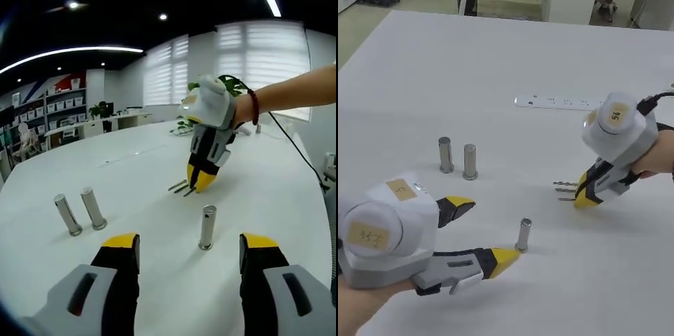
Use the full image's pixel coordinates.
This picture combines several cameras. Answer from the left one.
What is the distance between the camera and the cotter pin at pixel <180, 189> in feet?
1.0 ft
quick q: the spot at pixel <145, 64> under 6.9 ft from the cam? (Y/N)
N
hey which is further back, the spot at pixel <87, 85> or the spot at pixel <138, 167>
The spot at pixel <87, 85>
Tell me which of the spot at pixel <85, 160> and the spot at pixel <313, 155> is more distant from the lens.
The spot at pixel <313, 155>
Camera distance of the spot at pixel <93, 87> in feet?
13.6 ft
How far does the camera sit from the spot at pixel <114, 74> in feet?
15.0 ft
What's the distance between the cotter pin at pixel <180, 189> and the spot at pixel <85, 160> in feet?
1.3 ft
